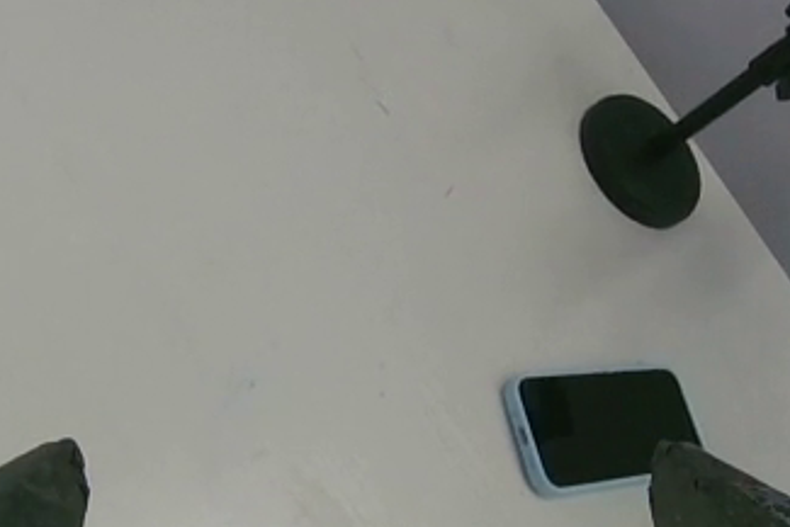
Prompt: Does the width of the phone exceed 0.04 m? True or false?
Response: True

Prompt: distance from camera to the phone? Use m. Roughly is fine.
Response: 0.58 m

